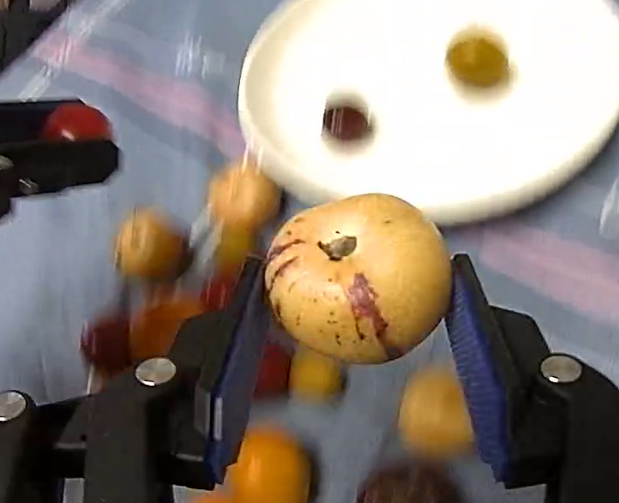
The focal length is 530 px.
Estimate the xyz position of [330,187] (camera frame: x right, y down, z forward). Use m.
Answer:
(0.011, -0.034, 0.280)

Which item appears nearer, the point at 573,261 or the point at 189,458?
the point at 189,458

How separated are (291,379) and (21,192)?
0.157 metres

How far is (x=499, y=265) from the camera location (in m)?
0.262

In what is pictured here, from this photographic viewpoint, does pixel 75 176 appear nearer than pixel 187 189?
Yes

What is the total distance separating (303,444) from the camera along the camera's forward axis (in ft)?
0.828

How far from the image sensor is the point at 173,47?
17.63 inches

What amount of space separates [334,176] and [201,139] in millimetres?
118

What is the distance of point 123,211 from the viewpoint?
363 millimetres

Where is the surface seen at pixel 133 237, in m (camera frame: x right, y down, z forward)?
(-0.109, -0.005, 0.316)

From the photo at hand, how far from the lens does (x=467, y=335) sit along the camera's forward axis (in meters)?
0.096

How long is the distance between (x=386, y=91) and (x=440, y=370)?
198mm

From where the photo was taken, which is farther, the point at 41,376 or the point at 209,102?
the point at 209,102

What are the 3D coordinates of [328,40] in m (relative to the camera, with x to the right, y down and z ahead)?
(0.013, -0.159, 0.377)

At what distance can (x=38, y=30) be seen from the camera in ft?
5.844

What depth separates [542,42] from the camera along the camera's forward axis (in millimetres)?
314

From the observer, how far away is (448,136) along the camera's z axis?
0.306 m

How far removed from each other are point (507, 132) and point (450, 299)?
0.715 feet

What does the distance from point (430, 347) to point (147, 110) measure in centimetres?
29.6

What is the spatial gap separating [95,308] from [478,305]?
0.291m

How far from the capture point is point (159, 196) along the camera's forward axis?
0.360 metres

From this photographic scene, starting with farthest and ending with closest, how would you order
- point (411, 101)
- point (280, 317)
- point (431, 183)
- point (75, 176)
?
point (411, 101)
point (431, 183)
point (75, 176)
point (280, 317)

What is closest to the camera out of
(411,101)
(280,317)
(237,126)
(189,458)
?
(189,458)
